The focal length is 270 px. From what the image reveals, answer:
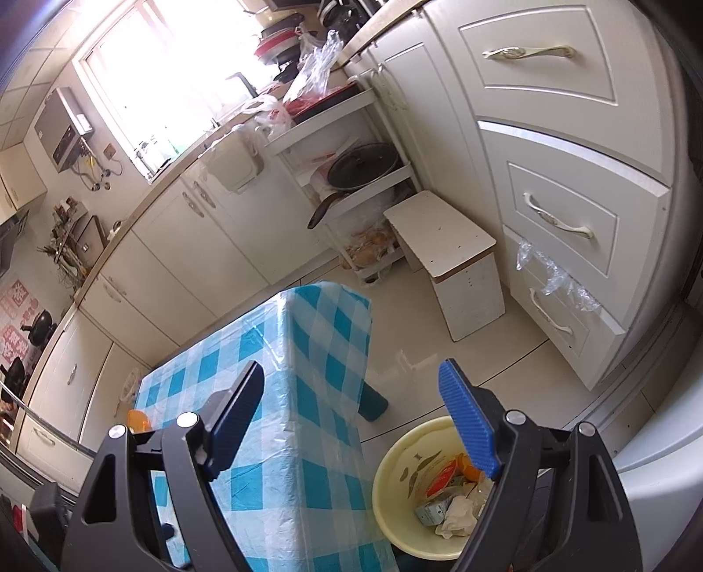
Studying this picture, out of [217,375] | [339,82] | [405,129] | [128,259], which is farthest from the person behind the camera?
[128,259]

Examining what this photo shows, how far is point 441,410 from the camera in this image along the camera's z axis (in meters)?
0.59

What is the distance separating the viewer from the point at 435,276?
0.53 meters

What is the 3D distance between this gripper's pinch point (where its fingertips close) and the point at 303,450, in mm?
186

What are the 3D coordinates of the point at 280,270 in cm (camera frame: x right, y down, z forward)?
(-32.3, -10.7, 118.5)

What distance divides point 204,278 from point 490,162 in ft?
3.92

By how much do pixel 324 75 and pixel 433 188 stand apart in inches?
19.44

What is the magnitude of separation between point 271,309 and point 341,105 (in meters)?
0.59

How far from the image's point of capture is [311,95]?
2.101 feet

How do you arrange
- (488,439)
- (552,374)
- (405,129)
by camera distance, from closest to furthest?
(488,439) → (552,374) → (405,129)

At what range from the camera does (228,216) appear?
0.98 meters

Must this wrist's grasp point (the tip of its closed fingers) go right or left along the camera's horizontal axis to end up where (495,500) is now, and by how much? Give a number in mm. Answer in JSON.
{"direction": "right", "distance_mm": 32}

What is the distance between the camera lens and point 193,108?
1075mm

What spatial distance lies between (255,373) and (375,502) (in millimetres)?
325

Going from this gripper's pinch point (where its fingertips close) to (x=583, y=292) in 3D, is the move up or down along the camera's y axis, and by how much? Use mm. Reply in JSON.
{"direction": "up", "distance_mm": 40}

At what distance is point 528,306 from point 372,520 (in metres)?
0.53

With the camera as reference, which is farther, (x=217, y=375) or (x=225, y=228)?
(x=225, y=228)

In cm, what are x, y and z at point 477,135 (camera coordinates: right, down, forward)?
(21.5, -27.4, 37.0)

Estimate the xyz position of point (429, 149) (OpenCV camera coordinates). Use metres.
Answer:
(0.200, -0.373, 0.605)

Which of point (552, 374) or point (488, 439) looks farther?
point (552, 374)

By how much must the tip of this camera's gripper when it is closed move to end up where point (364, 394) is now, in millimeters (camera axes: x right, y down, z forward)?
(27, 194, 468)

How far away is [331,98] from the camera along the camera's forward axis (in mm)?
612

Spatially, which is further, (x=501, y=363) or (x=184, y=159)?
(x=184, y=159)

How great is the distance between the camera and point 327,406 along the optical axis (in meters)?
0.38

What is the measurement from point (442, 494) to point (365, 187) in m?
0.82

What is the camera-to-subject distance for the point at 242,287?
1198mm

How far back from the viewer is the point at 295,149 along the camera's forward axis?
86.7 cm
